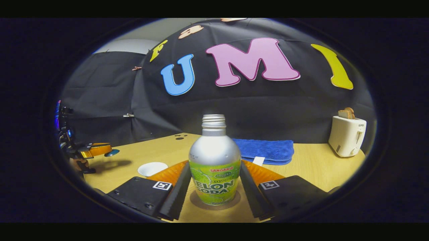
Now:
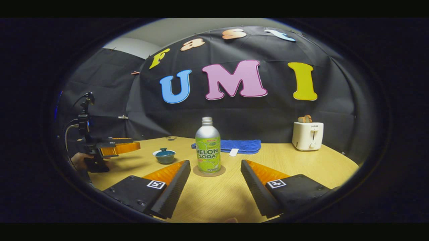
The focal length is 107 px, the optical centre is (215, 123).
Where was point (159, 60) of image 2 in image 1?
[158, 52]
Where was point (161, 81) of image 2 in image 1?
[161, 71]
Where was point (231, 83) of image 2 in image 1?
[248, 64]
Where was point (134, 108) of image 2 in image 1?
[139, 104]
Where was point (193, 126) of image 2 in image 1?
hidden
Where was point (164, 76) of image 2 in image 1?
[165, 66]
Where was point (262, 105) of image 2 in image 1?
[294, 92]
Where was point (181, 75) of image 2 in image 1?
[182, 61]
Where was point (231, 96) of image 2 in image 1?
[250, 80]
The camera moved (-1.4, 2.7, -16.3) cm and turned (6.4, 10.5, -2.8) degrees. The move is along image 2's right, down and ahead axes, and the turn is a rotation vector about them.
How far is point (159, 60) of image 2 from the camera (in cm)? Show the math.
In image 1: (158, 52)
Lens distortion: too large to triangulate
Depth by eye: about 70.2 cm
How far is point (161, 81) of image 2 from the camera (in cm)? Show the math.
In image 1: (161, 71)
Lens distortion: too large to triangulate
Depth by eye: about 74.0 cm
